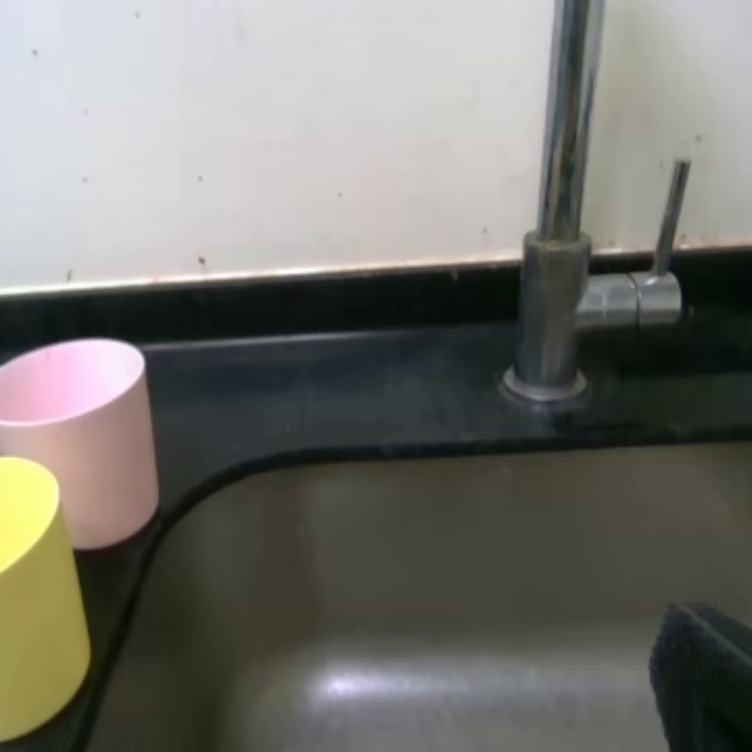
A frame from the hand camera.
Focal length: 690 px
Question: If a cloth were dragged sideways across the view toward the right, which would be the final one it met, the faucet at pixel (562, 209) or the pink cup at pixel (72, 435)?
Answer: the faucet

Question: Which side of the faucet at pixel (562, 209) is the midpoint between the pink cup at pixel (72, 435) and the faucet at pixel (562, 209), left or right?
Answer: left

